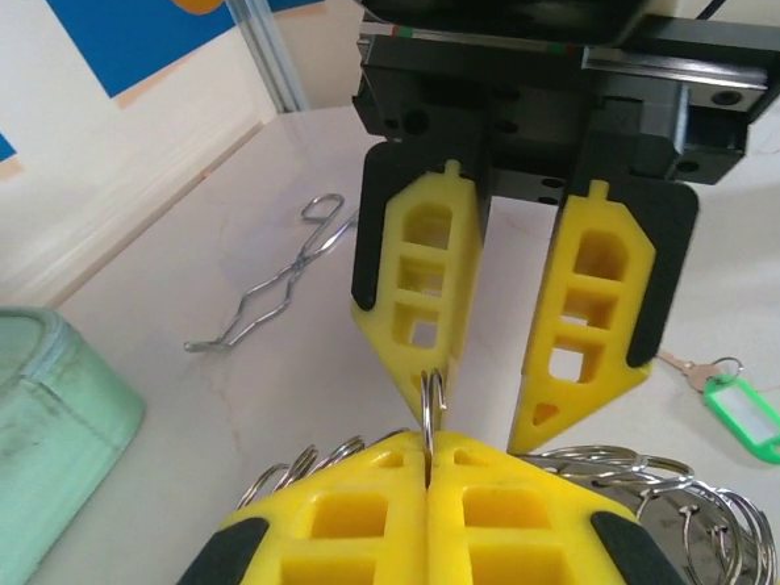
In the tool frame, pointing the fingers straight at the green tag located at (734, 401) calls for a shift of 15 cm right and 10 cm down.
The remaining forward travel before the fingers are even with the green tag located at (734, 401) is 13 cm.
